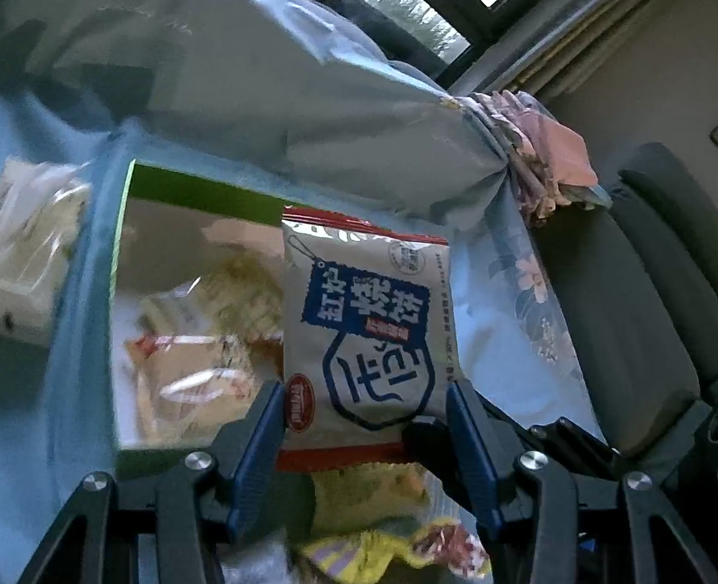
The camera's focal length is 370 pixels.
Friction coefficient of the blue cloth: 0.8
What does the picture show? A robot gripper holds a white and red snack packet with Chinese writing above a box of wrapped snacks on a blue cloth, with a dark sofa to the right.
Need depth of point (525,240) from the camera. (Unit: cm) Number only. 75.7
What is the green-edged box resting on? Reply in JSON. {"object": "green-edged box", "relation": "on", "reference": "blue cloth"}
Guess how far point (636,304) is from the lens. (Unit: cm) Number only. 77.5
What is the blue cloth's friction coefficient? The blue cloth's friction coefficient is 0.8.
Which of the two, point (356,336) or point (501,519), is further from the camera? point (356,336)
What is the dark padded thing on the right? A sofa
